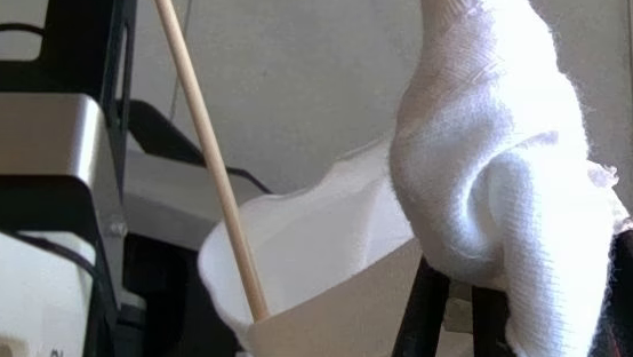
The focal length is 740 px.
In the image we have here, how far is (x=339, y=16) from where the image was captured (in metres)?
1.03

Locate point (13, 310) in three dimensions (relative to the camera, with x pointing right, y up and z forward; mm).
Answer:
(-145, -65, 394)

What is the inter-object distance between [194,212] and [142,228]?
46 mm

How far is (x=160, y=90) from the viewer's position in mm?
1024

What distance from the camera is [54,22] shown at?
510mm

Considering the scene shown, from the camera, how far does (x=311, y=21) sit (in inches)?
40.81

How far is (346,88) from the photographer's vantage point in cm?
99.8

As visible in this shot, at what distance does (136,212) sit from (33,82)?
22.2 cm

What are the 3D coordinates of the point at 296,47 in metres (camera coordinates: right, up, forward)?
(-0.022, 0.175, 1.025)

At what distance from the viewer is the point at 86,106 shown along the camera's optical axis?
1.576ft

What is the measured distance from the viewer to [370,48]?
1015 millimetres

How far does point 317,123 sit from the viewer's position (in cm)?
98.5

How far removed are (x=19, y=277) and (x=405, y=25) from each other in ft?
2.38

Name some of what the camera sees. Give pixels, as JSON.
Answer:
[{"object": "garment", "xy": [506, 171]}]
